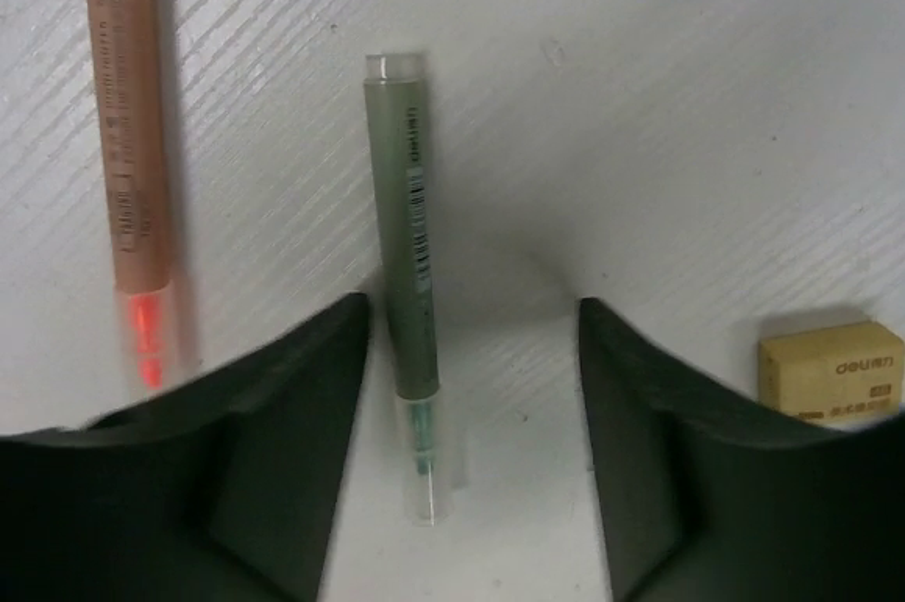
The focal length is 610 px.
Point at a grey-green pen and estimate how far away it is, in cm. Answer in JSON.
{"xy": [397, 102], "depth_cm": 13.2}
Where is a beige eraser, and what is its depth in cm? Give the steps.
Location: (837, 375)
Edges: (760, 386), (903, 364)
Size in pixels = √((903 - 760)² + (386 - 364)²) = 145 px
Physical size ≈ 3.5 cm
Distance from the camera = focal length × physical size / size in pixels = 610 × 3.5 / 145 = 14.7 cm
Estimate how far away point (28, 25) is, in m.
0.123
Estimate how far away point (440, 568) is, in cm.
17.9
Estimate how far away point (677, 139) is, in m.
0.140
